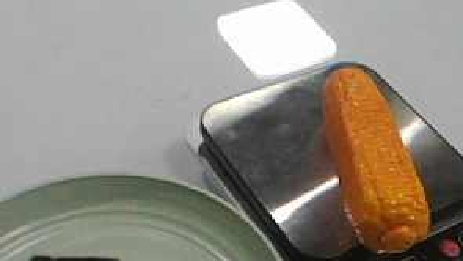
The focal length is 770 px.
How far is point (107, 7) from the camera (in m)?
0.625
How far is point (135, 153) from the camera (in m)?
0.507
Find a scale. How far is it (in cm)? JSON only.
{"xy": [261, 147], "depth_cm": 46.6}
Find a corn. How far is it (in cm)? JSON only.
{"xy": [380, 181], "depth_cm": 40.3}
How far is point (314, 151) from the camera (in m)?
0.470
